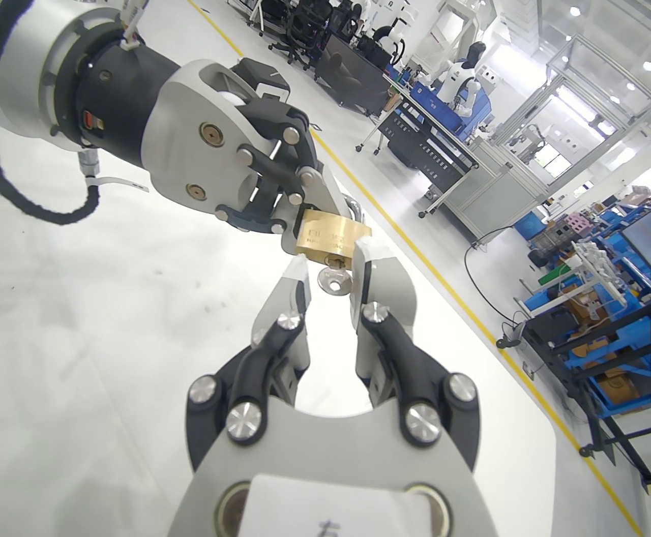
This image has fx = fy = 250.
What's the distance from my viewpoint to the brass padlock at (330,236)? Give it in m. Leave out the unit.
=> 0.144
What's the distance from my viewpoint to the surface at (196,192)? Give it in m. Leave out the unit.
=> 0.136
What's the distance from my viewpoint to the surface at (192,94)? Give it in m. Leave out the unit.
=> 0.099
What's the distance from my viewpoint to the surface at (564,240)? Give it in m. Leave out the unit.
=> 3.633
What's the distance from my viewpoint to the surface at (484,318)? Give it in m. Leave out the unit.
=> 1.904
What's the distance from my viewpoint to the surface at (208,289)? Give it in m. Leave out the unit.
=> 0.261
